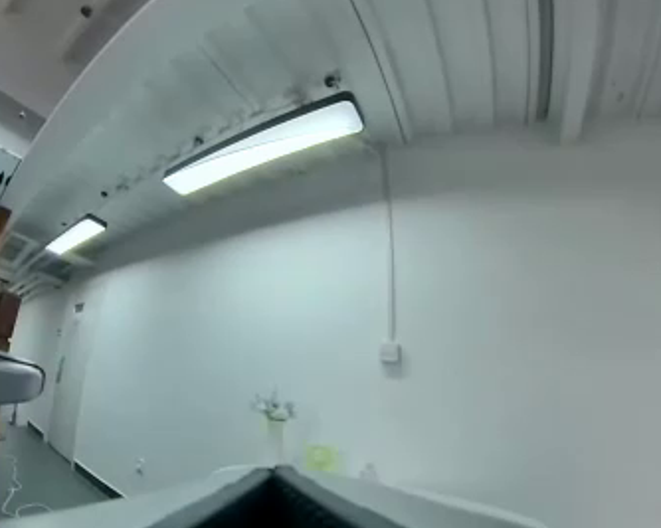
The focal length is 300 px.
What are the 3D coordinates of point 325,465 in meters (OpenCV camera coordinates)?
(0.004, 0.814, 1.046)

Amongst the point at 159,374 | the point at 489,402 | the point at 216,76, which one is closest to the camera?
the point at 489,402

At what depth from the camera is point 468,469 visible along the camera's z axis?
951mm

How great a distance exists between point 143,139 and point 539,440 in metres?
2.58

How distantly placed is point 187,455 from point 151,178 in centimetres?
200.2

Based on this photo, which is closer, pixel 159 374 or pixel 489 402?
pixel 489 402

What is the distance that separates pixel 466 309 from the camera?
124.7 centimetres

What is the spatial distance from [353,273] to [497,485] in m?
1.13

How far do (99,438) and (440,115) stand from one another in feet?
11.33

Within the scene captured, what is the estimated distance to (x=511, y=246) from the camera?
4.224 ft

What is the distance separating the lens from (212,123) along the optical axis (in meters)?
1.63

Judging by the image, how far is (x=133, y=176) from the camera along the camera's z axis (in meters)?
1.97

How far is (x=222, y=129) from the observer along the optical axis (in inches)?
66.00

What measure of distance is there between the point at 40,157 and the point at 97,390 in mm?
2042

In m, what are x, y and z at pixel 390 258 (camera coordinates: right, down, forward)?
(0.297, -0.032, 1.491)

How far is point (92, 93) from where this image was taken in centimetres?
137.6

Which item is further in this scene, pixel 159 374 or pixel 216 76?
pixel 159 374

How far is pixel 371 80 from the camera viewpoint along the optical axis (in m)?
1.44

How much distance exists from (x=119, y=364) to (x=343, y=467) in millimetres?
2078

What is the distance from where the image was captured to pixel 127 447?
5.368 feet

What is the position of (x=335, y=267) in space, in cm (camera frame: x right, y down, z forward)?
(2.7, 2.0, 159.0)

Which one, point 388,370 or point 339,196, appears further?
point 339,196

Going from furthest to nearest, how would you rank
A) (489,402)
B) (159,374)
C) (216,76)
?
1. (159,374)
2. (216,76)
3. (489,402)
